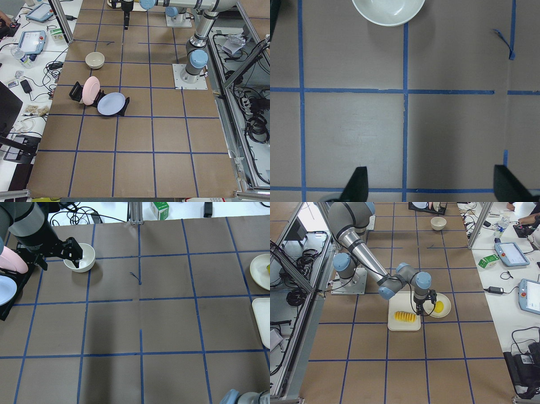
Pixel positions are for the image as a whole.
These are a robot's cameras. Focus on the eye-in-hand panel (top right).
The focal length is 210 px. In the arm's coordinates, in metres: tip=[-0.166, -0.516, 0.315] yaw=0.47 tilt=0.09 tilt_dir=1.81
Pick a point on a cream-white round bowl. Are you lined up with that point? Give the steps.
Cream-white round bowl: at (388, 4)
Where the gripper would land: (417, 116)
Gap right in the picture ≈ -0.059 m
Gap up in the picture ≈ 0.257 m
Picture right, in the arm's axes = (cos(yaw), sin(yaw)) = (cos(0.47), sin(0.47)) = (0.892, 0.453)
Picture up, in the arm's axes = (-sin(yaw), cos(yaw)) = (-0.453, 0.892)
Move = gap right × picture right + gap up × picture up = -0.059 × (0.892, 0.453) + 0.257 × (-0.453, 0.892) = (-0.169, 0.203) m
Goal = tip + move = (-0.166, -0.516) + (-0.169, 0.203) = (-0.335, -0.313) m
Length of the move = √((-0.169)² + 0.203²) = 0.264 m
Lined up (within 0.02 m)? 0.264 ≥ 0.02, so no
